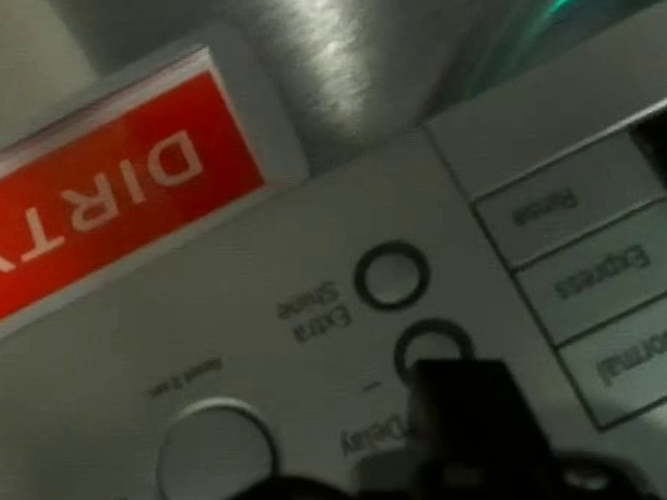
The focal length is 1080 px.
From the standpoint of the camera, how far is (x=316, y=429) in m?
0.18

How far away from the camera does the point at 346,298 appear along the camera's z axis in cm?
18.9

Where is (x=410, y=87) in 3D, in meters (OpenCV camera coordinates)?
(0.015, -0.033, 0.224)

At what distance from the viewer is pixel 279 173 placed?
21.4 cm

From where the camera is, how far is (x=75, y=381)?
0.638 ft

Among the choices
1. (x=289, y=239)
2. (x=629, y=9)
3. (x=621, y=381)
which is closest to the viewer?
(x=621, y=381)

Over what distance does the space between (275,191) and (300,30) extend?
1.84 inches

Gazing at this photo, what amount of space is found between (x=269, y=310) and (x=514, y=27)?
0.08 metres

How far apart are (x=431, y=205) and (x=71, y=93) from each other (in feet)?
0.32

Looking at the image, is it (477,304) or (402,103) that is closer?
(477,304)

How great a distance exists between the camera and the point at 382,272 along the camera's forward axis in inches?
7.45

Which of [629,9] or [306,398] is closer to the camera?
[306,398]

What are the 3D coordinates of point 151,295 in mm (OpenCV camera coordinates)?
(-34, 9, 198)

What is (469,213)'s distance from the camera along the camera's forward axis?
191 mm

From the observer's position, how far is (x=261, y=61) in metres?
0.23

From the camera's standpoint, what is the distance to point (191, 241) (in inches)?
7.93

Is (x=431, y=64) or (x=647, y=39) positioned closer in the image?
(x=647, y=39)

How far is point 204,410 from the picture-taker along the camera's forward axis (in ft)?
0.61

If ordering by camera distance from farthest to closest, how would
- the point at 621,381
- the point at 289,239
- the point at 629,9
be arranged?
the point at 629,9, the point at 289,239, the point at 621,381

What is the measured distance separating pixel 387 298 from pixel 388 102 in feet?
0.17

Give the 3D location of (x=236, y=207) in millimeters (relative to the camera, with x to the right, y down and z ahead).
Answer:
(-19, -8, 209)

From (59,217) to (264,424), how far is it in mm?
70

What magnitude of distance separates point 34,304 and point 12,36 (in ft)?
0.27
